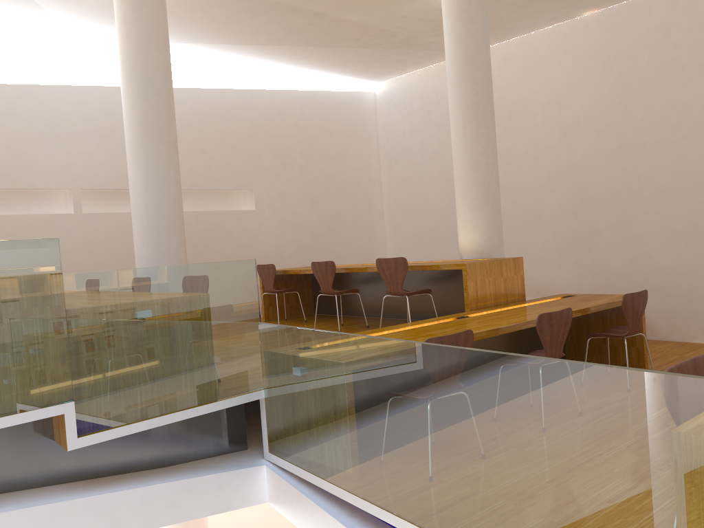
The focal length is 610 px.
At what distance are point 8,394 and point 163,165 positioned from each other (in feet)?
9.17

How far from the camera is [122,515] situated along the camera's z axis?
2967 mm

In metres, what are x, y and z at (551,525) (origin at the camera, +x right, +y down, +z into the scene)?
(0.64, 0.84, 1.96)

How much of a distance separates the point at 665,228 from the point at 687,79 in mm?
1437

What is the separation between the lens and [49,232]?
6.27 metres

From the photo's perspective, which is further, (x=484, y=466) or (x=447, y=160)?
(x=447, y=160)

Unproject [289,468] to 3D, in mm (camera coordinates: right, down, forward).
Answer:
(-352, 1144, 3409)

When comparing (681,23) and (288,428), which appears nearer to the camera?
(288,428)

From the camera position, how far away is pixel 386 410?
8.64 feet

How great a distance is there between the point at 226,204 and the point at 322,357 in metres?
5.14

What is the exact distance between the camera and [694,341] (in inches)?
234

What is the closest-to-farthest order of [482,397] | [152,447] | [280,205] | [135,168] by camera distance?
[482,397]
[152,447]
[135,168]
[280,205]

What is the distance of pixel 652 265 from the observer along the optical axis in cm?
621

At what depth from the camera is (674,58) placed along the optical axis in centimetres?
591

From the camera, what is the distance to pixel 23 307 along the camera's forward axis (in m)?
2.73

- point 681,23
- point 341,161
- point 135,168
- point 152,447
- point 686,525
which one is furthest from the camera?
point 341,161

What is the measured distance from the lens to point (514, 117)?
734cm

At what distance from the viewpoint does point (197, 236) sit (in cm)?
731

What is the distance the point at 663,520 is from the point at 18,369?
2.56 meters

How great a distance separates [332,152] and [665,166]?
4.31 metres

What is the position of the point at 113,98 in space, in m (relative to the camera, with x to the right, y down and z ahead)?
(-2.63, -1.82, 6.72)

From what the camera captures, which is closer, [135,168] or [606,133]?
[135,168]

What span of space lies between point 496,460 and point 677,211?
191 inches
